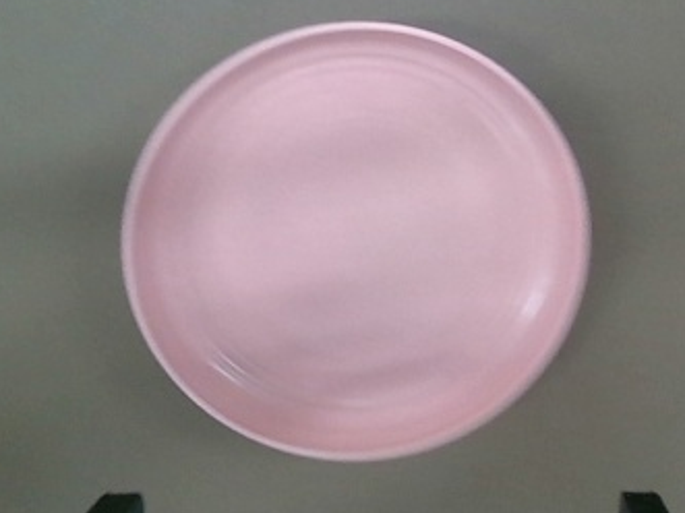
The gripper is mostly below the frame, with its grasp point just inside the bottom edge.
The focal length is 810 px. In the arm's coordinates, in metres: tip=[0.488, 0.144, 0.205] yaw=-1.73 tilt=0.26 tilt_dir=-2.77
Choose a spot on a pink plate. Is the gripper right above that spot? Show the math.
Pink plate: pixel (356, 238)
Where the gripper would land: (350, 207)
Offset right in the picture: about 0.002 m
Offset up in the picture: about -0.015 m
Picture right, in the arm's axes = (cos(yaw), sin(yaw)) = (cos(-1.73), sin(-1.73)) = (-0.159, -0.987)
Picture up, in the arm's axes = (-sin(yaw), cos(yaw)) = (0.987, -0.159)
Move = offset right * picture right + offset up * picture up = 0.002 * (-0.159, -0.987) + (-0.015) * (0.987, -0.159) = (-0.015, 0.000) m
New position = tip + move = (0.488, 0.144) + (-0.015, 0.000) = (0.473, 0.144) m
Length of the move = sqrt((-0.015)^2 + 0.000^2) = 0.015 m
Lined up (within 0.02 m)? 0.015 < 0.02, so yes
